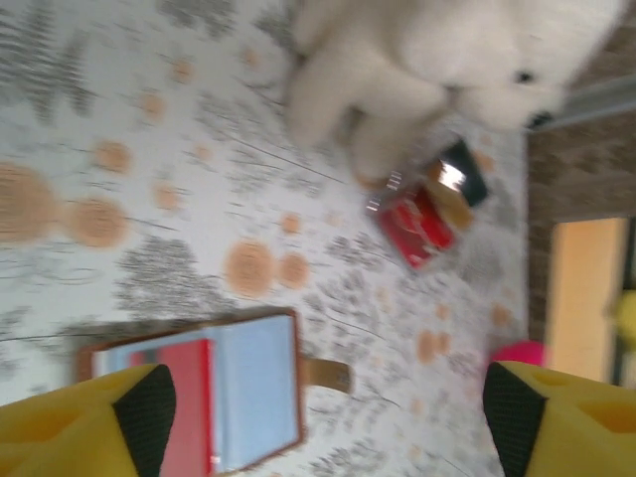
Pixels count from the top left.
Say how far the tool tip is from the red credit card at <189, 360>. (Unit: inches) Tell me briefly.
About 6.6 in.

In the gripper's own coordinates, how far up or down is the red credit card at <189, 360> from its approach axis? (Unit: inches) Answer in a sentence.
Go 3.8 in down.

